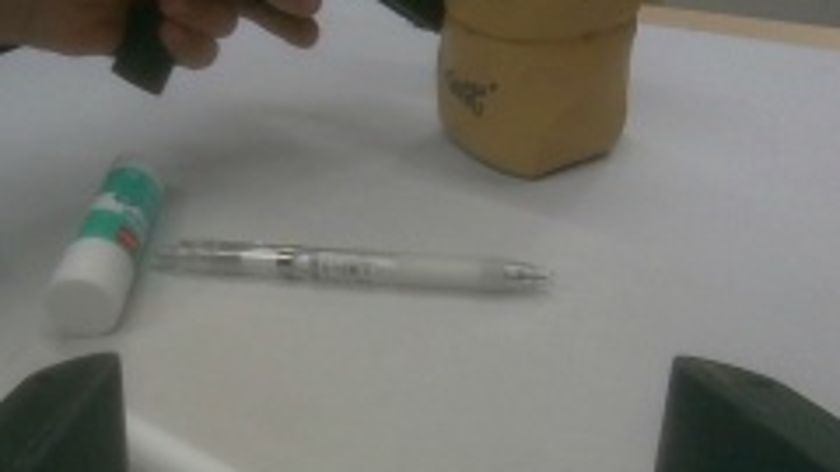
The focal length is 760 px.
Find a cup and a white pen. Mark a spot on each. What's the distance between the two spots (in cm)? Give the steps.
Cup: pixel (540, 19), depth ≈ 27.6 cm
White pen: pixel (194, 256), depth ≈ 29.6 cm
Gap in the image plane ≈ 15.4 cm
Depth gap = 29.6 - 27.6 = 2.0 cm
Straight-line distance = √(gap in the image plane² + depth gap²) = √(15.4² + 2.0²) = 15.5 cm
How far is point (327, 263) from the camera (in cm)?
27.8
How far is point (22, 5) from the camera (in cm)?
29.8
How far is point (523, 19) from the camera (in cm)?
27.8
